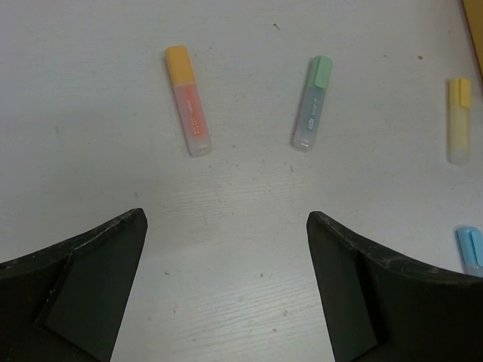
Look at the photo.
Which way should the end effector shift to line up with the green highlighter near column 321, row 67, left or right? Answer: right
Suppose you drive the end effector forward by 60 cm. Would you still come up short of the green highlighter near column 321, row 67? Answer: no
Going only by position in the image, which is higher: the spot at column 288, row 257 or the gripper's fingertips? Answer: the gripper's fingertips
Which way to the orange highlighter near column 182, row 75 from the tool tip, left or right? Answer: left
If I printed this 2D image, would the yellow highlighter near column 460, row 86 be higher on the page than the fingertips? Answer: yes
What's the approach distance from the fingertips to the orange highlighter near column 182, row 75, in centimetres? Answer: 19.7
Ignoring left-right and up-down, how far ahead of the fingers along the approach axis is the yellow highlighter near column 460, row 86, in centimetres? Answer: 26.1
